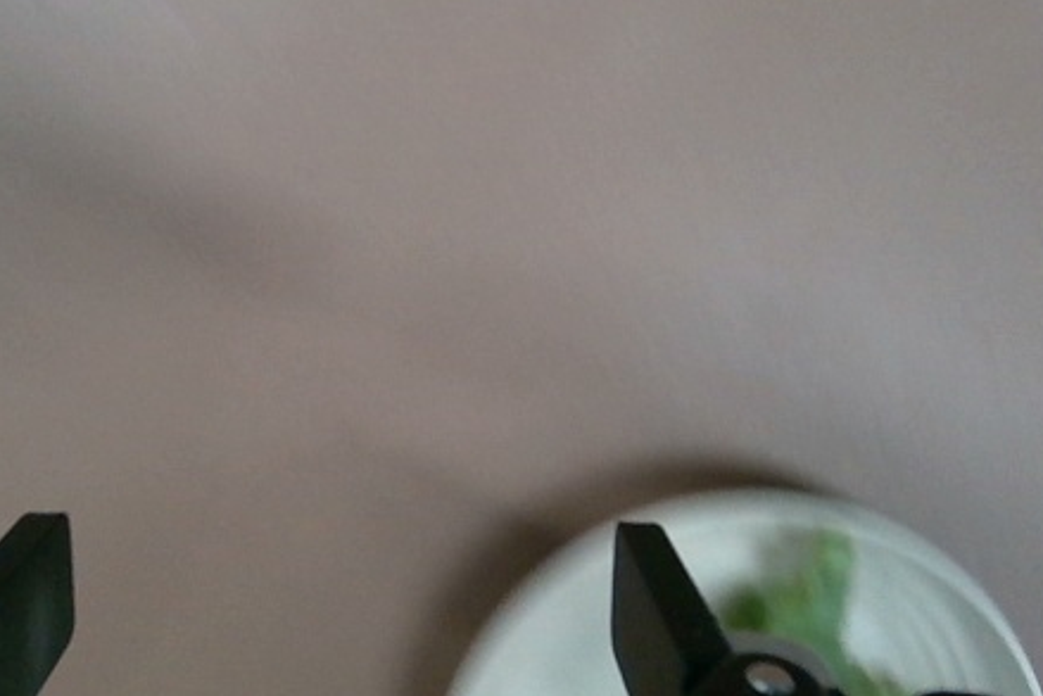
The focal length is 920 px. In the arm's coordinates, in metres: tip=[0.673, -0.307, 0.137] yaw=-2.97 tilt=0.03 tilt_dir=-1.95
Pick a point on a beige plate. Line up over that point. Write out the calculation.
Beige plate: at (547, 692)
Spot straight below the gripper: (364, 380)
Error right in the picture ≈ 0.058 m
Error up in the picture ≈ -0.101 m
Picture right, in the arm's axes = (cos(yaw), sin(yaw)) = (cos(-2.97), sin(-2.97)) = (-0.985, -0.171)
Picture up, in the arm's axes = (-sin(yaw), cos(yaw)) = (0.171, -0.985)
Move = error right × picture right + error up × picture up = 0.058 × (-0.985, -0.171) + (-0.101) × (0.171, -0.985) = (-0.074, 0.090) m
New position = tip + move = (0.673, -0.307) + (-0.074, 0.090) = (0.599, -0.217) m
Length of the move = √((-0.074)² + 0.090²) = 0.117 m
Lined up before moving (within 0.02 m)? 0.117 ≥ 0.02, so no
